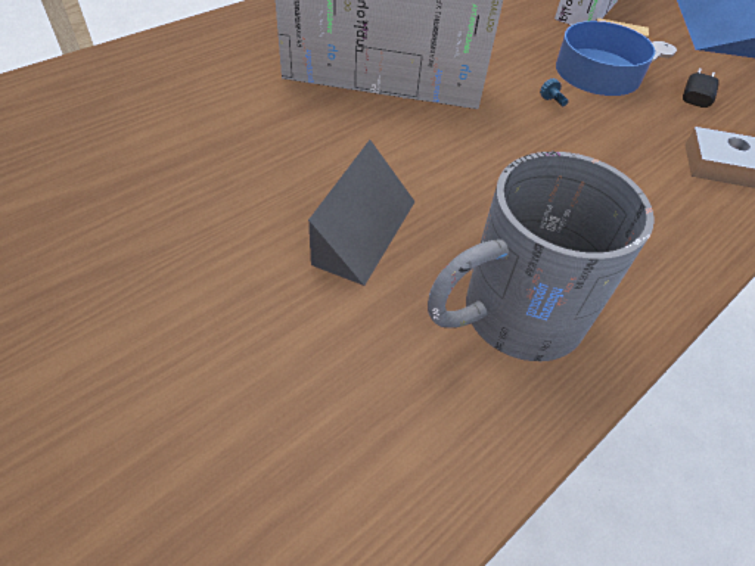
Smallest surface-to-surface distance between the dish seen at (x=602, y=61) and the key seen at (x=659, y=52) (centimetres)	1.7
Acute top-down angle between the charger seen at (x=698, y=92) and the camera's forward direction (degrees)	24
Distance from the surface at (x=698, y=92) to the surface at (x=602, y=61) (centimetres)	9.8
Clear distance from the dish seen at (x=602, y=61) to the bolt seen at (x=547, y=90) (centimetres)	2.8
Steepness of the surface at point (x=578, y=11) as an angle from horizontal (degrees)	90
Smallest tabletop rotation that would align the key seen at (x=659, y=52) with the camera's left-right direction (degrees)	48
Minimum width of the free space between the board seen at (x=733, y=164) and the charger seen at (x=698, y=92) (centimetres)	6.2
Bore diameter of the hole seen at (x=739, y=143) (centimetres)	1.8
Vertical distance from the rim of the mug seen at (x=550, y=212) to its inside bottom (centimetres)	9.2
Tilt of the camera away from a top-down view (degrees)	39
